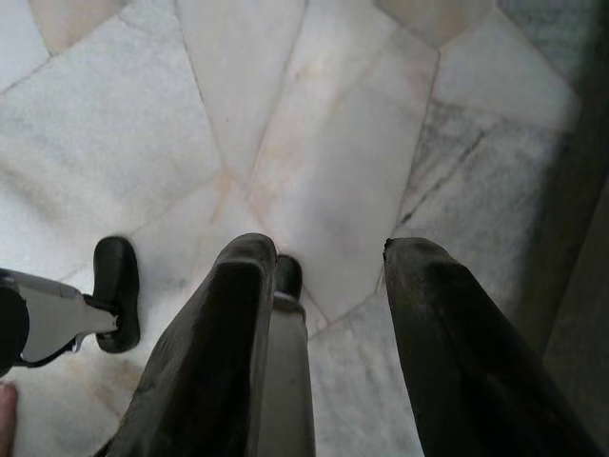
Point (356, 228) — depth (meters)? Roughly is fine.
0.64
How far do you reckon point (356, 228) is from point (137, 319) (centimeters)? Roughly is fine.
40
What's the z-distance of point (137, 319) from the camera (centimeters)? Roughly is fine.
65
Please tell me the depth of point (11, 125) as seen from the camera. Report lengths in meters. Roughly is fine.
0.65
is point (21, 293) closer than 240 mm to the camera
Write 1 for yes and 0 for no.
0
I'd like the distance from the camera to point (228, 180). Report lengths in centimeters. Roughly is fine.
64
